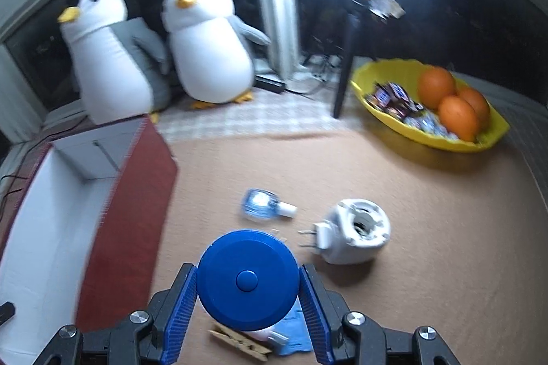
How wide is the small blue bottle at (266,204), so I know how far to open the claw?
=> 1.2 inches wide.
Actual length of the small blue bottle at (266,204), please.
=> I'd say 2.4 inches.
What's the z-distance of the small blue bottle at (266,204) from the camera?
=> Roughly 10.7 inches.
